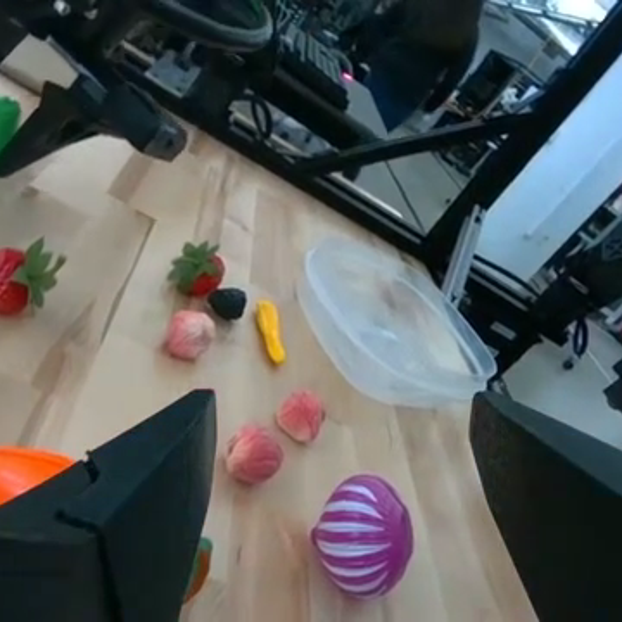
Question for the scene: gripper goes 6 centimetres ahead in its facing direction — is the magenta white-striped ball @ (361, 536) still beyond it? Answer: yes
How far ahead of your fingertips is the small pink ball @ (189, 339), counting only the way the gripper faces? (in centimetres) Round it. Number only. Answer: 21
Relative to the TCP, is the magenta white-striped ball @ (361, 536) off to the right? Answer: yes
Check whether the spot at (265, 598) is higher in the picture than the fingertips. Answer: no
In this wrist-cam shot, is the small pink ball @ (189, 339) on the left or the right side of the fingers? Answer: left
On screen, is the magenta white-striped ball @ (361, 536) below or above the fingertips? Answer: below
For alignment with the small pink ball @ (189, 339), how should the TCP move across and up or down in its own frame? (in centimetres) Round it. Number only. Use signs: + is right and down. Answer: [-7, 7]
